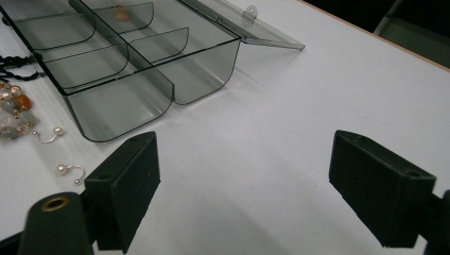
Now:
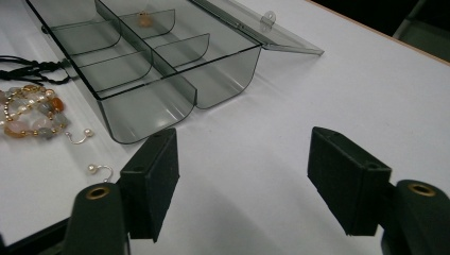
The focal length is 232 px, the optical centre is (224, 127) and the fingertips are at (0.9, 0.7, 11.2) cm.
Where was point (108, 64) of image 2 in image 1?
[80, 58]
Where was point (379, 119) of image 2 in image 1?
[359, 112]
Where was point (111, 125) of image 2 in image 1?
[82, 123]
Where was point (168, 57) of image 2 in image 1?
[144, 51]
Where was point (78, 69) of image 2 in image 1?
[42, 64]
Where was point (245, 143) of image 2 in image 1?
[226, 139]
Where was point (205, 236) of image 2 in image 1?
[185, 235]
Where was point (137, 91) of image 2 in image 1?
[108, 86]
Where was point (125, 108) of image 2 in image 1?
[97, 105]
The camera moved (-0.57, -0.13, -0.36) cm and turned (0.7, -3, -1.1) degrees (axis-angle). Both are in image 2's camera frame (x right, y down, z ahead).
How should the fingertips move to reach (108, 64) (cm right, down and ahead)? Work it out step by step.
Match in image 1: (80, 58)
Lens distortion: small
With the camera's turn undone = (80, 58) rotated by (-0.7, 3, 1.1) degrees = (98, 61)
Shift in x = 98 - 108 = -10 px
Pixels from centre = 98 - 224 = -126 px
Depth = (focal length * move right - pixels from centre * move ahead) / shift = (232 * (-0.57) - (-126) * (-0.36)) / (-10) = (-132.24 - 45.36) / (-10) = -177.6 / (-10) = 17.8 cm
Right of the camera = (x - centre x) * depth / focal length = (108 - 224) * 17.8 / 232 = -8.9 cm
Down from the camera = (y - centre y) * depth / focal length = (64 - 127) * 17.8 / 232 = -4.8 cm
Offset = (right, down, depth) - fingertips = (-8.9, -4.8, 17.8) - (0.9, 0.7, 11.2) = (-9.8, -5.5, 6.6) cm
Between the fingers? no
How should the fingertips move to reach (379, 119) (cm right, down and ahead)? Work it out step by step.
Match in image 1: (359, 112)
Lens distortion: small
With the camera's turn undone = (359, 112) rotated by (-0.7, 3, 1.1) degrees = (376, 117)
Shift in x = 376 - 379 = -3 px, too small to triangulate
Estimated depth: about 20.6 cm
Right of the camera = (x - centre x) * depth / focal length = (379 - 224) * 20.6 / 232 = 13.8 cm
Down from the camera = (y - centre y) * depth / focal length = (119 - 127) * 20.6 / 232 = -0.7 cm
Offset = (right, down, depth) - fingertips = (13.8, -0.7, 20.6) - (0.9, 0.7, 11.2) = (12.9, -1.4, 9.4) cm
Between the fingers? no
